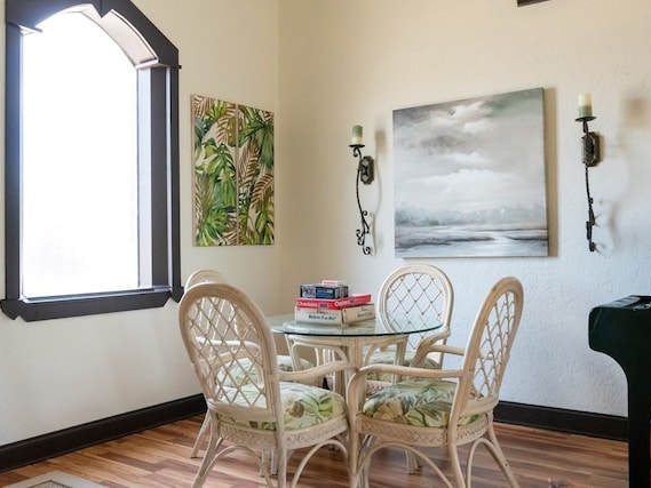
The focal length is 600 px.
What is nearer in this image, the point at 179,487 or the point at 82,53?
the point at 179,487

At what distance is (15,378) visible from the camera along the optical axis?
2846 mm

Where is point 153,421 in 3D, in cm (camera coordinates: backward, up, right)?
(-349, -103, -100)

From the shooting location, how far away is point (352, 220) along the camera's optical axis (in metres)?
4.12

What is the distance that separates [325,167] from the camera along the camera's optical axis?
4.26 meters

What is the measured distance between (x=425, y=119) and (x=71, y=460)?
2.74 m

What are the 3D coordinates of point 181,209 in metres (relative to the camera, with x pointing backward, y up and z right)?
(-3.71, 0.21, -0.89)

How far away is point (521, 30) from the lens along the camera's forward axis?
11.4 feet

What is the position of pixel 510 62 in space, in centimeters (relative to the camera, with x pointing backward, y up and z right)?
(-351, 105, 107)

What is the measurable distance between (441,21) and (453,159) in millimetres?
872

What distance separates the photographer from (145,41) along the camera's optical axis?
137 inches

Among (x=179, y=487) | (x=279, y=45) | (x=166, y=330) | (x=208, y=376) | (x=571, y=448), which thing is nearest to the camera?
(x=208, y=376)

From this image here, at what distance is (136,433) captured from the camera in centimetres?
336

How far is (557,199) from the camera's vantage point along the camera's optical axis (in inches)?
133

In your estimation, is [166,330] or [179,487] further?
[166,330]

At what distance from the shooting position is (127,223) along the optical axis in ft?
11.9

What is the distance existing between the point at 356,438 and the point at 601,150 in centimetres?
207

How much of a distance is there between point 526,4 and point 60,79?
263 cm

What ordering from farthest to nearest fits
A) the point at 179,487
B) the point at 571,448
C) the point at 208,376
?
the point at 571,448, the point at 179,487, the point at 208,376

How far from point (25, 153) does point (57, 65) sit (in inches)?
21.3

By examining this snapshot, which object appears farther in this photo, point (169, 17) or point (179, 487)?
point (169, 17)

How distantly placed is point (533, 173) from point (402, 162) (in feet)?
2.69

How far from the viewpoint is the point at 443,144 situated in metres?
3.71
